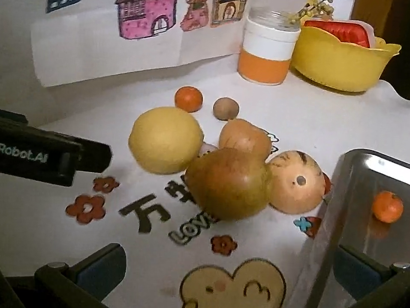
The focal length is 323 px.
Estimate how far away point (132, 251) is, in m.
0.205
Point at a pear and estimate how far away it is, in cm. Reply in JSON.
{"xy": [229, 182], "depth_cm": 21.4}
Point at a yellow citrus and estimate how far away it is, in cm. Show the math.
Pixel: (165, 139)
Opposite edges: (153, 174), (177, 107)
Size in the image = sqrt((177 - 153)^2 + (174 - 107)^2) = 71 px
Actual size ≈ 5.8 cm
Depth = focal length * actual size / size in the image = 323 * 5.8 / 71 = 26.4 cm
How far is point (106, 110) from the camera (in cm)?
33.7
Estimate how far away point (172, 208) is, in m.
0.244
